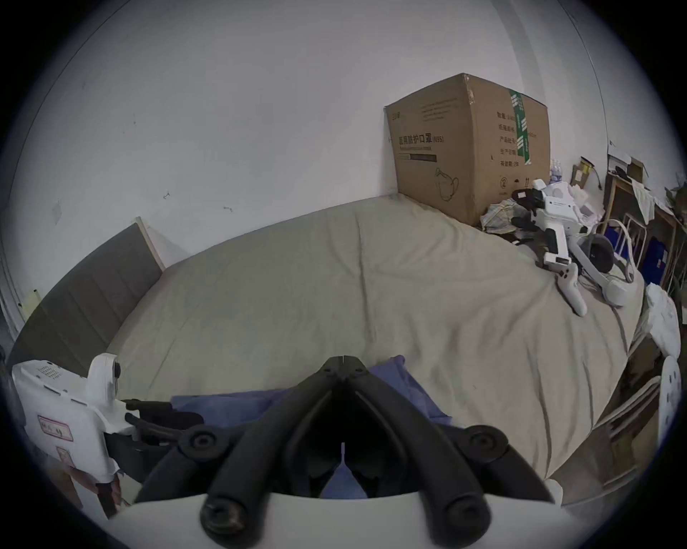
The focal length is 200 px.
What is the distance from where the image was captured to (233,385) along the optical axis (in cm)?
26.9

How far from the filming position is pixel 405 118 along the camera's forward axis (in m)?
0.697

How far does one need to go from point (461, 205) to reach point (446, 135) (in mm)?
246

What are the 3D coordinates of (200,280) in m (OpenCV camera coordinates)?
(-0.527, 0.022, 0.631)

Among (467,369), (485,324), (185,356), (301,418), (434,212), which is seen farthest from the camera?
(434,212)

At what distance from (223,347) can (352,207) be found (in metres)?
0.801

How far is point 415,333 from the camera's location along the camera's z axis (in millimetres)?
297

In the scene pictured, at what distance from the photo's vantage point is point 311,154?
2.880 feet

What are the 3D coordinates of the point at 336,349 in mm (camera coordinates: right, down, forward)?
(-11, 117, 303)

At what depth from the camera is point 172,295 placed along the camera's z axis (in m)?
0.599

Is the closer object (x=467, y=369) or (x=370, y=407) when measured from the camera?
(x=370, y=407)

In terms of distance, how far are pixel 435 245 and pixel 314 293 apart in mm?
336

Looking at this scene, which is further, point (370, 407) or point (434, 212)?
point (434, 212)

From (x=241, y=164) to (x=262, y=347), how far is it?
902 millimetres

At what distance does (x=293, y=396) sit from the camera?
73 millimetres

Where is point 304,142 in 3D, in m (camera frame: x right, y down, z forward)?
(-0.189, -0.642, 0.837)

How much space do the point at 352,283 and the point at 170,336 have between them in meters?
0.504

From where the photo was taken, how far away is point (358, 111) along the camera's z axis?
800 millimetres

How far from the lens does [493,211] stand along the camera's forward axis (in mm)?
492

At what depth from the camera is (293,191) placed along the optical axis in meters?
0.953

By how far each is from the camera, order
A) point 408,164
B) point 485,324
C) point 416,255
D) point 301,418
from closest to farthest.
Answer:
1. point 301,418
2. point 485,324
3. point 416,255
4. point 408,164

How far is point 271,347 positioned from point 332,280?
203 millimetres
